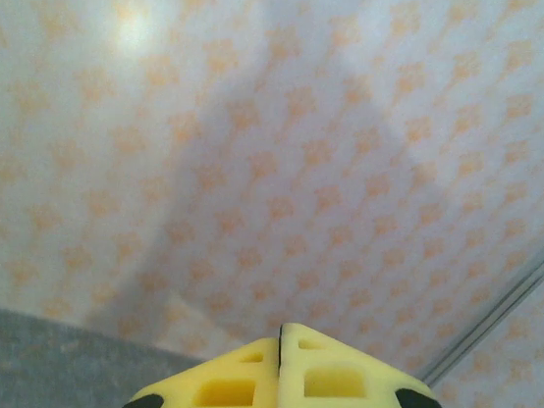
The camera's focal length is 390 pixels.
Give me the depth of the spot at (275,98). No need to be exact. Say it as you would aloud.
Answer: Sixty-one centimetres.
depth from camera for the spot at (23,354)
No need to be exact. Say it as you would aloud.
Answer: Sixty-six centimetres.
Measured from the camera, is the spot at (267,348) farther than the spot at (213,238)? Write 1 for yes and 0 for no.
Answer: 0
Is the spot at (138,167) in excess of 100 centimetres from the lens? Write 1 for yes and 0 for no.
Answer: 0
